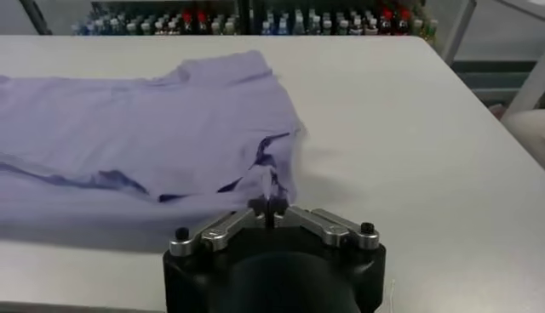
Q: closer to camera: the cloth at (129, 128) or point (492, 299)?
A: Point (492, 299) is closer to the camera.
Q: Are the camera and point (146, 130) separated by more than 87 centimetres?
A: No
